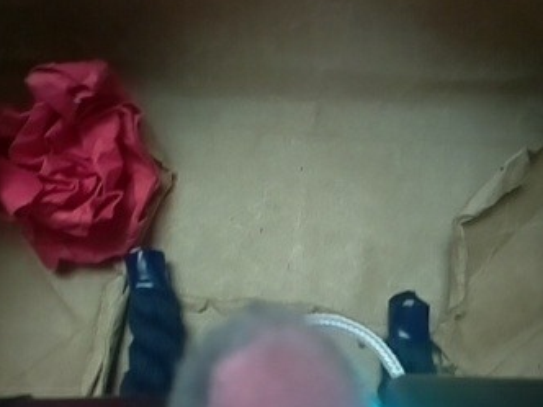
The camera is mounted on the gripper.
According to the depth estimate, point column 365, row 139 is 7.2 in from the camera.
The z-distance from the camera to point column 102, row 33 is 7.1 in.
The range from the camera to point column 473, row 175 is 7.0 in.
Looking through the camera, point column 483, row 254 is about 6.7 in away.
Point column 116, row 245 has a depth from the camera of 6.5 in.
